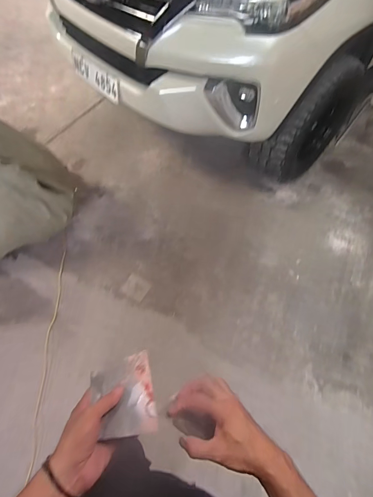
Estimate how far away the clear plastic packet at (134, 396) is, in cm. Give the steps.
Opposite edges: (125, 357), (138, 435)
Real span ≈ 12.1 cm
Span in the image = √((138 - 125)² + (435 - 357)²) = 79 px
Focal length ≈ 320 px
Distance from the camera = focal length · real span / span in the image = 320 · 12.1 / 79 = 49.0 cm
